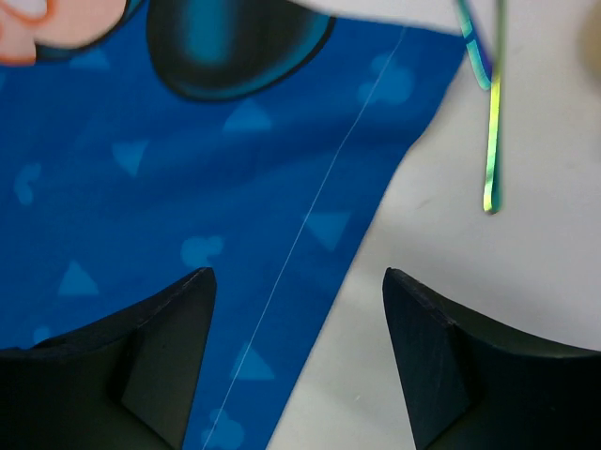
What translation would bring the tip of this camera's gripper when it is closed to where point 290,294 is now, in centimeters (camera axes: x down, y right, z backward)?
(3.0, -0.5, -11.3)

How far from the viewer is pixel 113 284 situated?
11.18 inches

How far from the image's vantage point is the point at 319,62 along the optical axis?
253 millimetres

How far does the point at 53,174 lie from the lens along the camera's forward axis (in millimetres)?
287

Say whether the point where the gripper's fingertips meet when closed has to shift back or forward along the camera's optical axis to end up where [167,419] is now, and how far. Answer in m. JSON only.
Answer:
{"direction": "back", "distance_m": 0.052}

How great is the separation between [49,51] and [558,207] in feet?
1.264

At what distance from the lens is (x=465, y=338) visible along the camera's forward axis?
7.5 cm

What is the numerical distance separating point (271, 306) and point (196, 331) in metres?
0.144

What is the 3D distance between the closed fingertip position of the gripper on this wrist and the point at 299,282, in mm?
114

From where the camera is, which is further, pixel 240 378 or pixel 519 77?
pixel 240 378

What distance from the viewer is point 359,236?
0.831 feet

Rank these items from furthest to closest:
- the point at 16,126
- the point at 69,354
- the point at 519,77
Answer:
the point at 16,126, the point at 519,77, the point at 69,354

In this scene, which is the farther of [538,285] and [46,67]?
[46,67]

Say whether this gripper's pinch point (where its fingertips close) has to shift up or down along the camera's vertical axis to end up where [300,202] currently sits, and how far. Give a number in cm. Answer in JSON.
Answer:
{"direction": "up", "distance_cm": 3.5}

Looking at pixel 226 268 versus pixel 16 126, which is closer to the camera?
pixel 226 268

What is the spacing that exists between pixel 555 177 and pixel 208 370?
0.898 ft

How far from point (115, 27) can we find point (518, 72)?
0.288 meters

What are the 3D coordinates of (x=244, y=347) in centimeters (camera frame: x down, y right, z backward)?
(9.1, -3.8, -27.0)

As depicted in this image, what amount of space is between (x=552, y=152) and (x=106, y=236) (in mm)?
319

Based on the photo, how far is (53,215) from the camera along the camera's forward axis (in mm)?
289

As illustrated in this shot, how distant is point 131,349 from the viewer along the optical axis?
0.078m

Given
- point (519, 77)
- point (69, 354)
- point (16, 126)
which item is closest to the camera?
point (69, 354)

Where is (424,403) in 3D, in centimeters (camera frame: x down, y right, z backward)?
(4.8, 3.4, -9.7)

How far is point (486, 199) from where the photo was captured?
24.1 cm

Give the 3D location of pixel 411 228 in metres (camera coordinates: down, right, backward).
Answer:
(0.003, 0.077, -0.250)

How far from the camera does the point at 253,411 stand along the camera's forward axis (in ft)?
0.891
